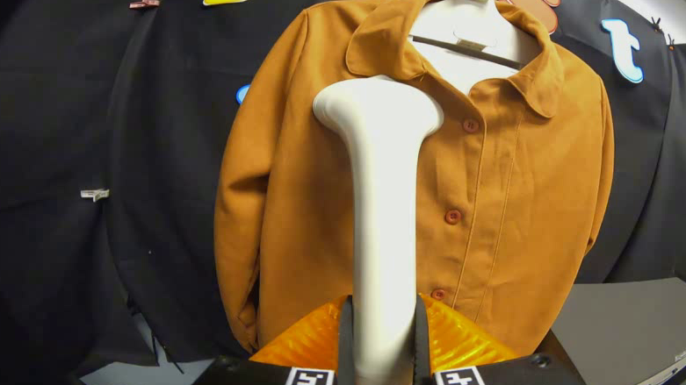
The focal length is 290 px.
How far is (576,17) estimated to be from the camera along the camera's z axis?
47.5 centimetres

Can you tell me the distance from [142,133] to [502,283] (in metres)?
0.931

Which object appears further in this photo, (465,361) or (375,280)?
(375,280)

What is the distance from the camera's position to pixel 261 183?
269 millimetres

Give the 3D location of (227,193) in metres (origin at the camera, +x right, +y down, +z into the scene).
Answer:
(-0.113, 0.002, 0.263)

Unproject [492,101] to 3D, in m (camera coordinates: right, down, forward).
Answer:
(0.137, -0.098, 0.229)

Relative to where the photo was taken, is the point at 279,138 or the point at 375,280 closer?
the point at 375,280

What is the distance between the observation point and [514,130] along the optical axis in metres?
0.233

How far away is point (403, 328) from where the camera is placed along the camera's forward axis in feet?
0.367

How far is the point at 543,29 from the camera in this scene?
0.204m

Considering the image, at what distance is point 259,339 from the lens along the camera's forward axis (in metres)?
0.287

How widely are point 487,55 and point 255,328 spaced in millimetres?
446

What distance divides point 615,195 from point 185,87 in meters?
1.311

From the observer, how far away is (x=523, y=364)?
0.194 feet

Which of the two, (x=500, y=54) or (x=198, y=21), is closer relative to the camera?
(x=500, y=54)

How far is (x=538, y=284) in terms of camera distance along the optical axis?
24.5 centimetres

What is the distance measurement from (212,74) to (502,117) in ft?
2.304
